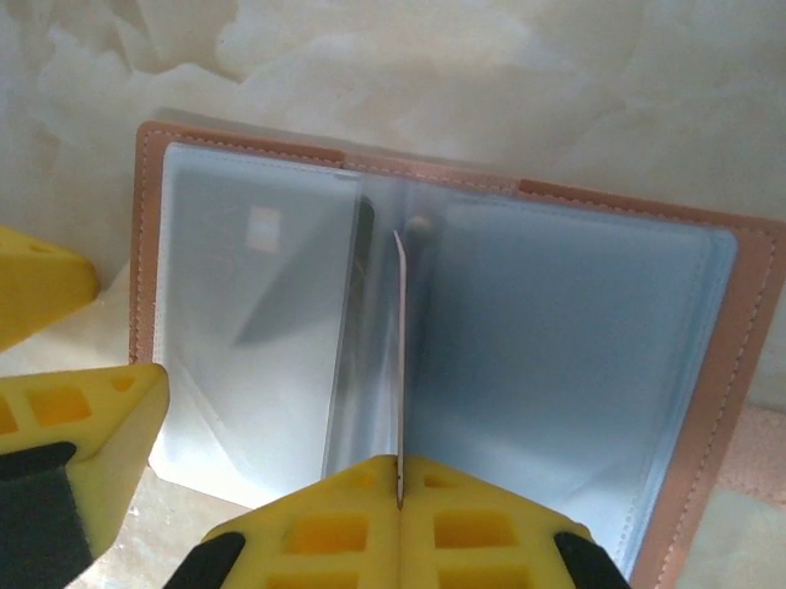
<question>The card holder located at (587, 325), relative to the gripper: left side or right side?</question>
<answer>Right</answer>
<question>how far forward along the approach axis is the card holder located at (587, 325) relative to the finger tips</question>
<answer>About 32 mm</answer>
